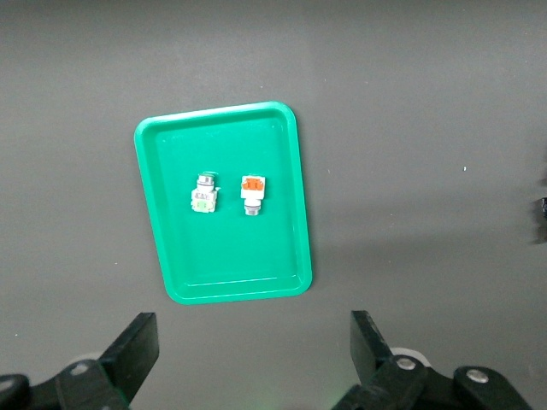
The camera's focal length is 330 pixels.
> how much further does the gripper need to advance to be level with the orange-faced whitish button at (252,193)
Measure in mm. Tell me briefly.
392mm ahead.
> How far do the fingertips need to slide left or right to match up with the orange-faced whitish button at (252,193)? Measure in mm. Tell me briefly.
29mm left.
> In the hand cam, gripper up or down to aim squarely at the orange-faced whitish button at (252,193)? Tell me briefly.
Should be up.
